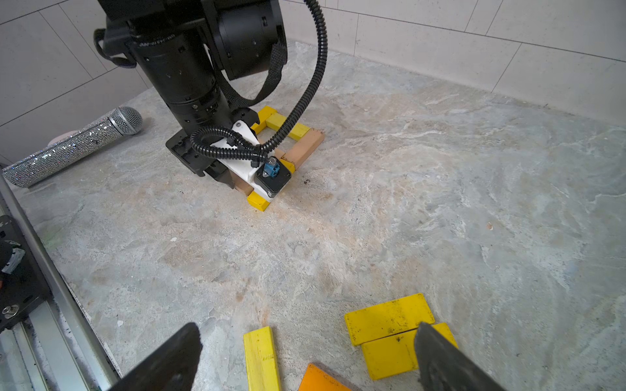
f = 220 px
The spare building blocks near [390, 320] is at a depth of 9in.
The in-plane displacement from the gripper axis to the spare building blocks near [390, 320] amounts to 4in to the right and 5in down.
